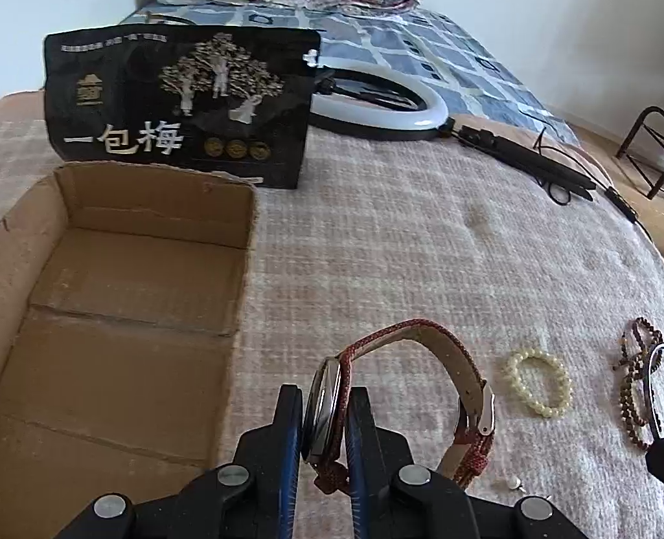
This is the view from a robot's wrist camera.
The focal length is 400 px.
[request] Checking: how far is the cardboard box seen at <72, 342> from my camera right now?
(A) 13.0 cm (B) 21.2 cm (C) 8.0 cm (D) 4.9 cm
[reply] (B)
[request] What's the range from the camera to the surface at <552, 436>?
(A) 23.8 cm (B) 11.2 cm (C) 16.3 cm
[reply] (A)
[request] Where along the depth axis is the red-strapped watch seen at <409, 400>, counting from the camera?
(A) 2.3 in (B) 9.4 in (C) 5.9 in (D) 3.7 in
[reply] (B)
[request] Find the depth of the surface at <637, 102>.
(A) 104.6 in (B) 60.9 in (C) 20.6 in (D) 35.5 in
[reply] (B)
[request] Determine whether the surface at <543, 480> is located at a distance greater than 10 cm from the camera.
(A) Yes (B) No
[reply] (A)
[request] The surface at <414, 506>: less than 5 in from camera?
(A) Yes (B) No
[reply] (A)
